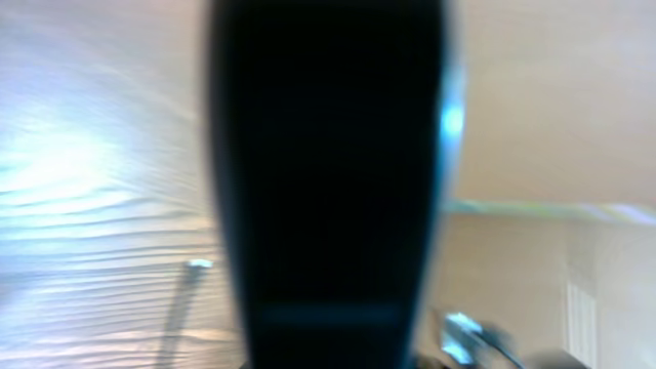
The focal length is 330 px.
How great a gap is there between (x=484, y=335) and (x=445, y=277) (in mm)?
815

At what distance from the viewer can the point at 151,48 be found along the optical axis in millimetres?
319

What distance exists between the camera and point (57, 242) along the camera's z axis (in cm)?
25.3

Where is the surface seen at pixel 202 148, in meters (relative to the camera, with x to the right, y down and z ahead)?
(-0.141, -0.041, 0.371)

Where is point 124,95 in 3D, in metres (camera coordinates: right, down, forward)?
(-0.184, -0.080, 0.297)

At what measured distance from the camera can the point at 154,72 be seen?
1.057ft

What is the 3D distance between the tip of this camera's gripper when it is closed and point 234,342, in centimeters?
36.9

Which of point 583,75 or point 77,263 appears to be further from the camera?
point 583,75

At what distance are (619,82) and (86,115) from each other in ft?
2.936

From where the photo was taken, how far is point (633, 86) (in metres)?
0.675

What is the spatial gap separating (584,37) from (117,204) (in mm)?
779

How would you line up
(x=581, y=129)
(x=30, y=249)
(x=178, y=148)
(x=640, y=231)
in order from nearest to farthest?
(x=30, y=249)
(x=178, y=148)
(x=581, y=129)
(x=640, y=231)

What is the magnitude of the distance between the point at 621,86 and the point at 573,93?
89mm

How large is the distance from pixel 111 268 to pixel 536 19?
72.5 cm

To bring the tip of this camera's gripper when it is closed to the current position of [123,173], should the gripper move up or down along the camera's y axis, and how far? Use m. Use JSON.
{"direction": "up", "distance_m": 0.044}

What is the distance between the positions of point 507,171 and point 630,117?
27.6cm

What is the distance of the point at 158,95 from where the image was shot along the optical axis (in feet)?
1.066

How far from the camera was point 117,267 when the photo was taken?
0.952ft

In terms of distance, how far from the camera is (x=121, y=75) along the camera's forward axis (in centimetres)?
29.4

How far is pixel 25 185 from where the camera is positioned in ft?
0.775

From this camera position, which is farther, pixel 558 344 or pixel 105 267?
pixel 558 344

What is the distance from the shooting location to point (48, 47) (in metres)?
0.249

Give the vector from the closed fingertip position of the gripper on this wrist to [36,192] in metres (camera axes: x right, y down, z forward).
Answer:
(-0.214, -0.029, 0.147)

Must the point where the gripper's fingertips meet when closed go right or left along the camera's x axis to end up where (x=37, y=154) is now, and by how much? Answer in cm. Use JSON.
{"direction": "left", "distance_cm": 21.4}

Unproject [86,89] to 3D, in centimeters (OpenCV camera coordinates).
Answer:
(-19.9, -7.9, 27.1)

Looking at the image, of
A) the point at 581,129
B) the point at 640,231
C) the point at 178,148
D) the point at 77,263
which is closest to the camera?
the point at 77,263

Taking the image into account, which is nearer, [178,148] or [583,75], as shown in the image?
[178,148]
